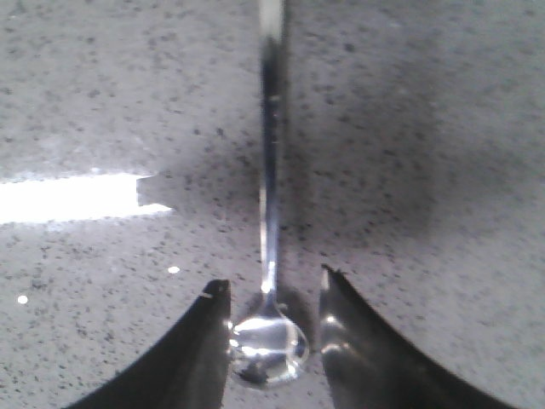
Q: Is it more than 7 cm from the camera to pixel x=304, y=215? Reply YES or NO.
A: YES.
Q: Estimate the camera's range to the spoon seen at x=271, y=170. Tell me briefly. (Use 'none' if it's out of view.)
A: Around 17 cm.
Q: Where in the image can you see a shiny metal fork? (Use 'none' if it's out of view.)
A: none
